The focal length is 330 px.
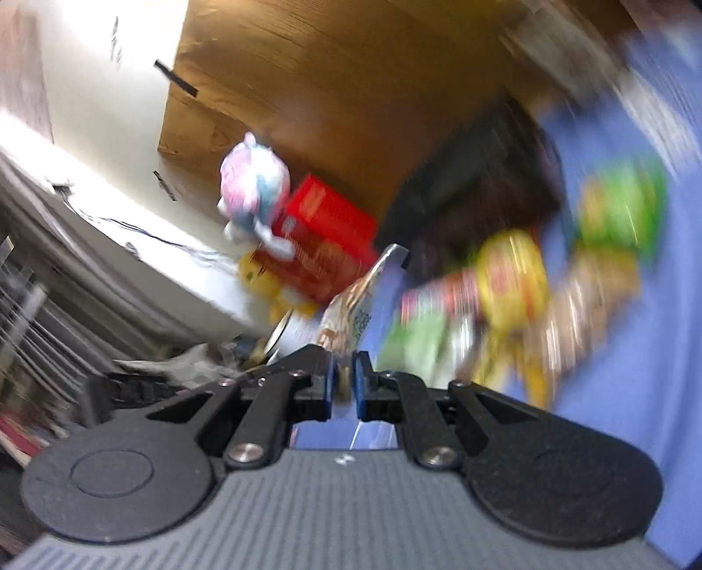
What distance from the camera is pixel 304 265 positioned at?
60.7cm

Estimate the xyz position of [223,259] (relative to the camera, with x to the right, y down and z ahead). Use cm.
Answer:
(-35.6, -6.8, 92.0)

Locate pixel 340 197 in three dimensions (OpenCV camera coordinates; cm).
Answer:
(-0.7, -14.9, 55.3)

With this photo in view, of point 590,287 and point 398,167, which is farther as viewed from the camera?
point 398,167

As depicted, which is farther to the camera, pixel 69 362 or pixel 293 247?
pixel 69 362

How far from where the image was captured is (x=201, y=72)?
43.9cm

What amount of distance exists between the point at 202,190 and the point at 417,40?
0.581 metres

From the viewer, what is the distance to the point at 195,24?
357 millimetres

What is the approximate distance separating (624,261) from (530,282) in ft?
0.213

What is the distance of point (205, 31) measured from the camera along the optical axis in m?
0.367

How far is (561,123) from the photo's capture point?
0.890ft

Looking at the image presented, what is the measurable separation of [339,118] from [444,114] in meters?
0.164

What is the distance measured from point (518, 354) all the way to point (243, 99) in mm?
543

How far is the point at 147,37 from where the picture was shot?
1.281ft

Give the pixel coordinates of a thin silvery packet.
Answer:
[364, 294]

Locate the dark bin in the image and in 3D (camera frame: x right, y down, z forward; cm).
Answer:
[474, 189], at (10.7, -7.7, 24.7)

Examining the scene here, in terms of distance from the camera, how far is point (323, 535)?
3.7 cm

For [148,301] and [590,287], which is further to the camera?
[148,301]

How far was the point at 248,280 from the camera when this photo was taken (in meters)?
0.712
